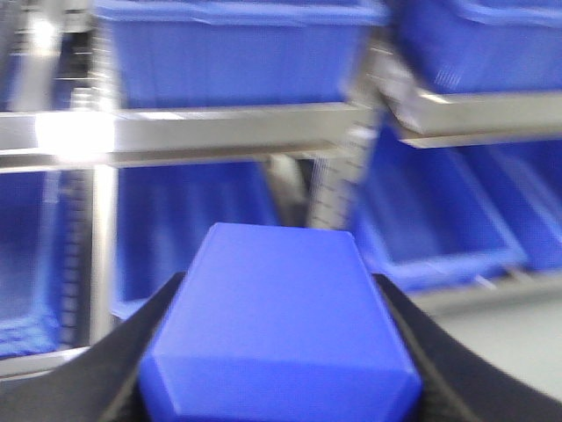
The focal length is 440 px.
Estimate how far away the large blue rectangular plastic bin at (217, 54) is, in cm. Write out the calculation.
Actual size ≈ 35.0 cm
Edges: (114, 54), (359, 54)
Apparent size = 359 - 114 = 245 px
Depth = focal length × actual size / apparent size = 440 × 35.0 / 245 = 62.9 cm
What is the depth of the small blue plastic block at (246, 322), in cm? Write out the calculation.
Actual size ≈ 4.5 cm
Edges: (162, 322), (392, 322)
Apparent size = 392 - 162 = 230 px
Depth = focal length × actual size / apparent size = 440 × 4.5 / 230 = 8.6 cm
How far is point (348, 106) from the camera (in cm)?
69.6
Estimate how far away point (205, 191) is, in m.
1.152
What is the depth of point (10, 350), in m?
0.833
